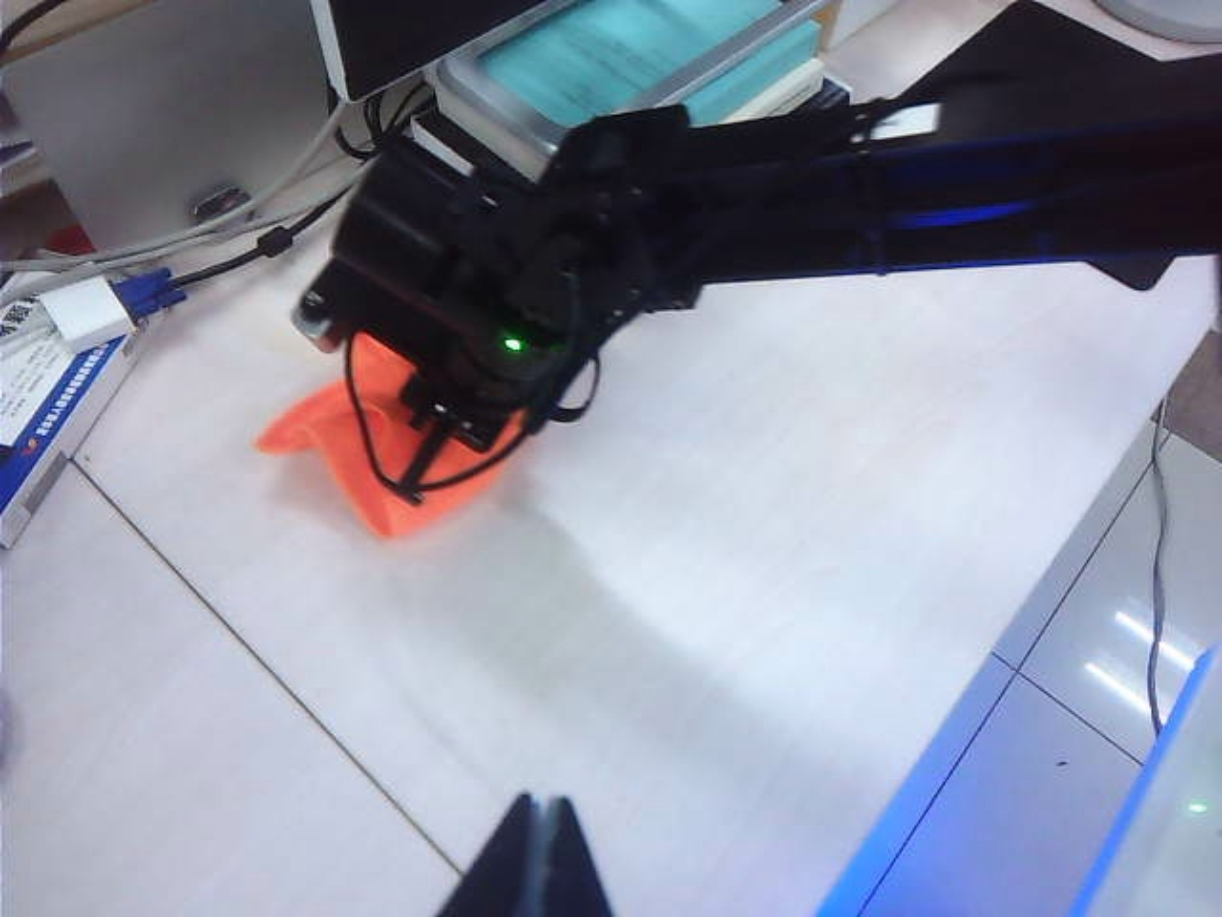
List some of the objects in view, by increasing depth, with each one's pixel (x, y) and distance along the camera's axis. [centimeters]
- gray metal panel: [140, 115]; 54.9 cm
- white cable adapter: [86, 314]; 55.1 cm
- black flat panel: [1028, 39]; 85.7 cm

